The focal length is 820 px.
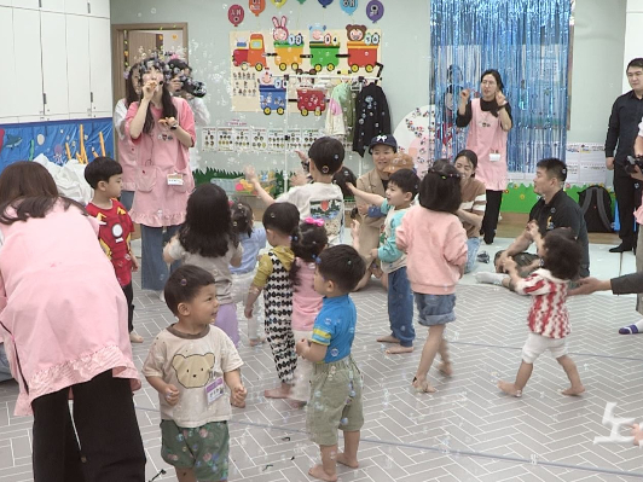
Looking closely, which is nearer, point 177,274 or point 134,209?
point 177,274

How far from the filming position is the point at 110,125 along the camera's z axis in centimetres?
885

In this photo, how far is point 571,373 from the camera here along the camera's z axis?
393 centimetres

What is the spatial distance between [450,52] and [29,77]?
13.6ft

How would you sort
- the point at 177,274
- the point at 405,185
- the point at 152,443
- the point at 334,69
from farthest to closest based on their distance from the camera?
the point at 334,69, the point at 405,185, the point at 152,443, the point at 177,274

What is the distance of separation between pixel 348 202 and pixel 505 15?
2.50 meters

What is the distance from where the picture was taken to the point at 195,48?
9592 mm

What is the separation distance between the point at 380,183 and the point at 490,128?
251 cm

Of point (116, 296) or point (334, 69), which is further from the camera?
point (334, 69)

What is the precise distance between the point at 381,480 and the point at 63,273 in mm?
1470

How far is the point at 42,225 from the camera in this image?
2525 millimetres

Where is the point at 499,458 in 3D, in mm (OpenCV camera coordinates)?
(728, 888, 3327)

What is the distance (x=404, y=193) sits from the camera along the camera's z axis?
423cm

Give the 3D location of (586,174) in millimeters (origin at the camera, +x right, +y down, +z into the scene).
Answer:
(2708, -679, 8289)

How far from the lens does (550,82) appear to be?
8.17 meters

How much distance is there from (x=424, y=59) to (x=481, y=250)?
8.24 ft

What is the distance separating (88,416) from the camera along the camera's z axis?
8.23ft

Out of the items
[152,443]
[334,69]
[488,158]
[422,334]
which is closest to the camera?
[152,443]

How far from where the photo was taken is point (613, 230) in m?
8.12

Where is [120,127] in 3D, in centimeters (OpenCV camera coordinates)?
(-133, -75, 548)

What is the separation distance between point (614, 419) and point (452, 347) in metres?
1.21

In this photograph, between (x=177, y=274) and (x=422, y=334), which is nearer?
(x=177, y=274)

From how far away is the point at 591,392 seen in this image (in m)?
4.04
